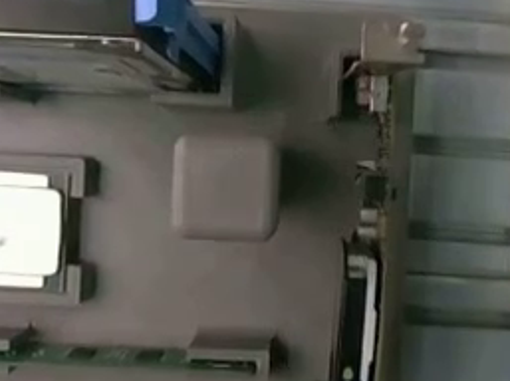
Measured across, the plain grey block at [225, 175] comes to 0.029 meters.
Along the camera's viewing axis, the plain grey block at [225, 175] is 0.214 meters out.
